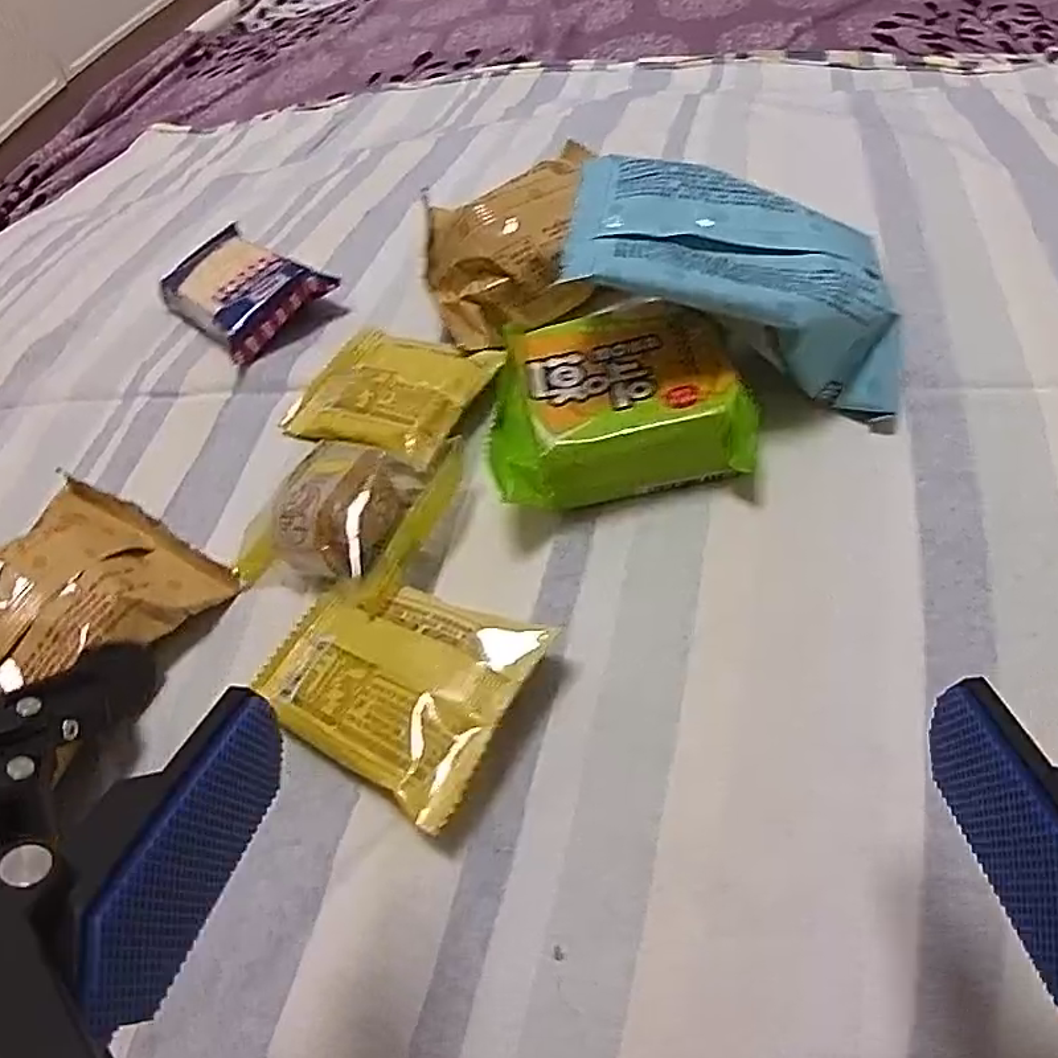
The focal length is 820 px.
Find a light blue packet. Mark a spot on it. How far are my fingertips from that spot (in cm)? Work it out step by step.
Where the fingertips would meet: at (612, 683), depth: about 12.9 cm
Light blue packet: at (708, 240), depth: about 22.5 cm
Forward = object depth - fingertip depth = 22.5 - 12.9 = 9.6 cm
Right of the fingertips: about 2.8 cm
Down from the fingertips: about -9.8 cm
Distance = sqrt(forward^2 + right^2 + down^2) = sqrt(9.6^2 + 2.8^2 + (-9.8)^2) = 14.0 cm
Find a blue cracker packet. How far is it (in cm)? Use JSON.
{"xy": [237, 287], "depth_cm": 32.2}
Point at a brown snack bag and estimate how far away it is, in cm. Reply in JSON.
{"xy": [97, 574], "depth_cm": 20.2}
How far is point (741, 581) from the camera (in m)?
0.20
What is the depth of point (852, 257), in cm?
22.6
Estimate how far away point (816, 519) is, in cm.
20.9
